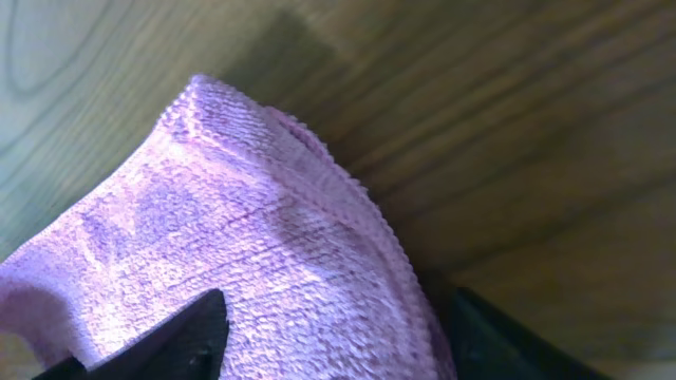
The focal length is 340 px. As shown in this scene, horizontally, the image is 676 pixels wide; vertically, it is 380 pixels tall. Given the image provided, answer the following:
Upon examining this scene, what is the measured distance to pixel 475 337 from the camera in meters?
0.072

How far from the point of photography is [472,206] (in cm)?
9.0

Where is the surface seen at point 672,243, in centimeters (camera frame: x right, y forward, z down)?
(7.0, 7.1, 1.1)

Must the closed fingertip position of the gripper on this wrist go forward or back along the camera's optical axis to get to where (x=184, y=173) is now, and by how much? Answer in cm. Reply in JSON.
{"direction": "forward", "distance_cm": 2.9}

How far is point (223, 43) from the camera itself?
4.94 inches

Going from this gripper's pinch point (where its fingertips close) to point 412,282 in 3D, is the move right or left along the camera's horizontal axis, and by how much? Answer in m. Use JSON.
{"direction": "right", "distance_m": 0.020}

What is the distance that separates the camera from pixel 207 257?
128mm

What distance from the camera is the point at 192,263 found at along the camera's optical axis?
13.3 cm

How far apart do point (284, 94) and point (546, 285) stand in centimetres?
9.4

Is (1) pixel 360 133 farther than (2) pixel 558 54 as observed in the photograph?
Yes

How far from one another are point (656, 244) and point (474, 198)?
0.122 feet

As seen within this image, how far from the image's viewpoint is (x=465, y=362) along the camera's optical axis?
79 mm

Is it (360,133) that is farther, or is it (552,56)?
(360,133)

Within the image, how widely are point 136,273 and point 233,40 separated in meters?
0.112

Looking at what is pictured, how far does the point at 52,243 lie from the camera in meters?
0.185

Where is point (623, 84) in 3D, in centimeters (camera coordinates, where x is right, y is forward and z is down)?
(6.0, 7.1, -2.2)

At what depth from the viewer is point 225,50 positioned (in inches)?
4.93

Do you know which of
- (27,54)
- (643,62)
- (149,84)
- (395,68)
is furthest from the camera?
(27,54)

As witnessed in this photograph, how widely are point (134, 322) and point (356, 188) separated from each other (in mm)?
142

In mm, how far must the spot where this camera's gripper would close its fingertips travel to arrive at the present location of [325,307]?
8

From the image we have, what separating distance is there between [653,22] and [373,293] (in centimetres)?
8.4

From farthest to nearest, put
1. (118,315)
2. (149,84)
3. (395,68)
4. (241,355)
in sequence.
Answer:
(118,315) → (149,84) → (241,355) → (395,68)

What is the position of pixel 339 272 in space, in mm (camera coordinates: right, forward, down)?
(1, 97, 24)

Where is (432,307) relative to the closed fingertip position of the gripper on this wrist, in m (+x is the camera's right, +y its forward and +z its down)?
(0.028, 0.002, -0.001)

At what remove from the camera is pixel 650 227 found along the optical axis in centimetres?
7.2

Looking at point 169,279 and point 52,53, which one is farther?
point 52,53

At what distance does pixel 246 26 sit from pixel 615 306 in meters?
0.133
